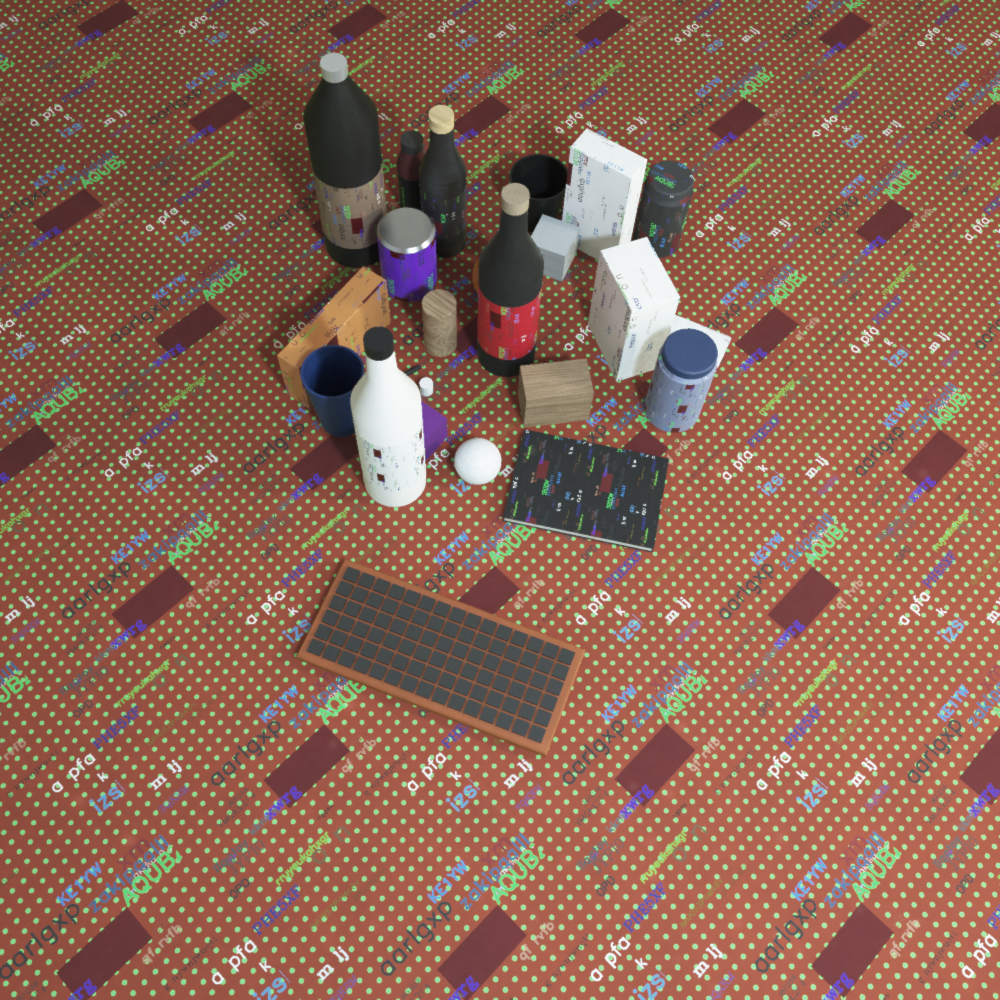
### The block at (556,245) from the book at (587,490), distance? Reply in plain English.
Taking depth into account, the block at (556,245) and the book at (587,490) are 0.34 m apart.

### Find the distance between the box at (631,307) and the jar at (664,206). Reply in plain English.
The actual distance between the box at (631,307) and the jar at (664,206) is close to 0.21 m.

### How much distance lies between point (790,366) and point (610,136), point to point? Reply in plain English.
The distance separating point (790,366) and point (610,136) is roughly 0.45 m.

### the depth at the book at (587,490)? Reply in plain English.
The distance between the lens and the book at (587,490) is 1.36 m.

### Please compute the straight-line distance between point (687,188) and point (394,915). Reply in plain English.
The distance from point (687,188) to point (394,915) is 0.94 m.

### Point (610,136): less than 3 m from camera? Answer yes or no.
Yes

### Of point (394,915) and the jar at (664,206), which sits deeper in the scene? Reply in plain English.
From the camera's viewpoint, the farther of point (394,915) and the jar at (664,206) is the jar at (664,206).

